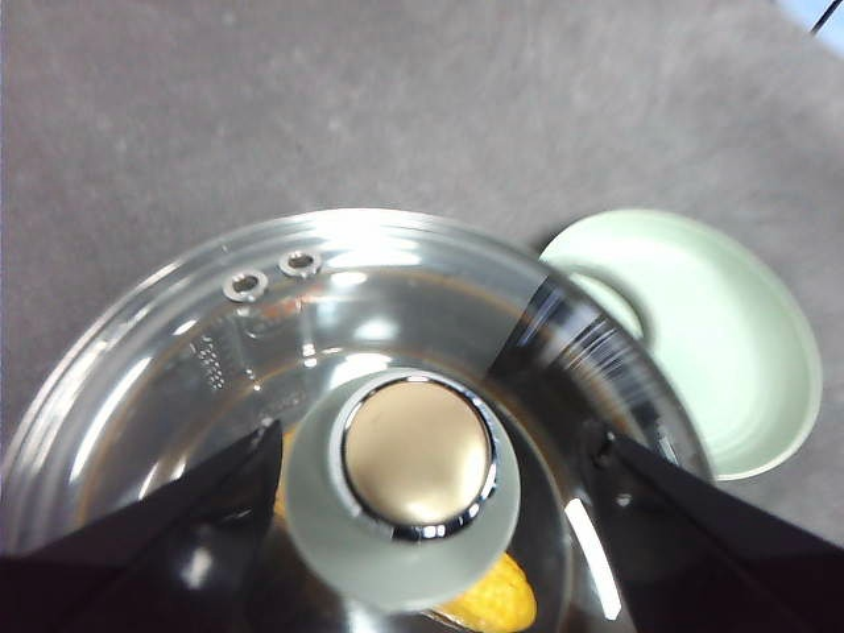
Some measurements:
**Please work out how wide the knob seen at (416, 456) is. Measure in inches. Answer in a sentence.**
The estimated width of the knob seen at (416, 456) is 1.5 inches.

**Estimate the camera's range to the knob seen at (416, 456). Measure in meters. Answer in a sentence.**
The z-distance from the camera to the knob seen at (416, 456) is 0.157 meters.

